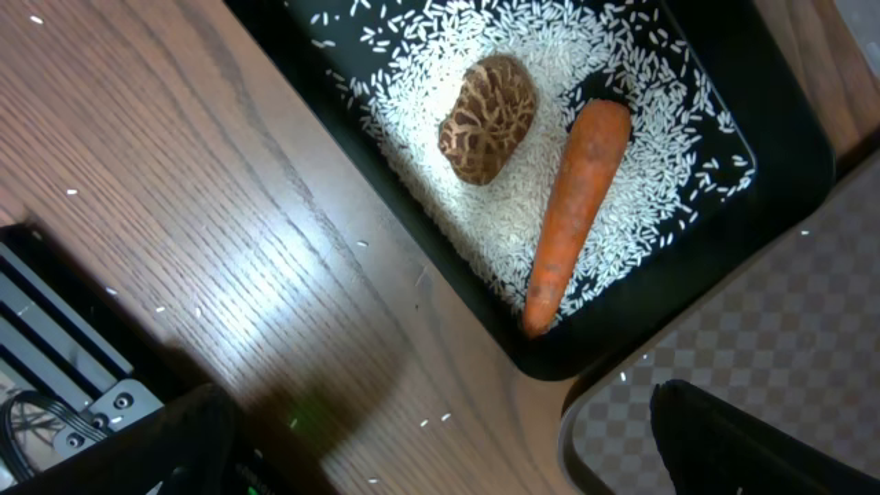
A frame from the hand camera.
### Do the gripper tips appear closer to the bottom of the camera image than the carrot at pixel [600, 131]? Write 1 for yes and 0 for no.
1

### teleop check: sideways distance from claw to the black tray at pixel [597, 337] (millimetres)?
91 mm to the right

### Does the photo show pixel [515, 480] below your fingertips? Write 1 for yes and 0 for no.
1

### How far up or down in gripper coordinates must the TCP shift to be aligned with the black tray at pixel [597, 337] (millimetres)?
90 mm down

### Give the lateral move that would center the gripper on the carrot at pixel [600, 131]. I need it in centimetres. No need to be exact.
8 cm to the right

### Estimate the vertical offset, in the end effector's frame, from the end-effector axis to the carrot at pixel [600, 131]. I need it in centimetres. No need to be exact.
3 cm up

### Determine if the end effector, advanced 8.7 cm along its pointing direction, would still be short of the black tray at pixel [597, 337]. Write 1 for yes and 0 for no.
1

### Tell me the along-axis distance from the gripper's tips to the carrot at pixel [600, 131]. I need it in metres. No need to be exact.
approx. 0.15 m

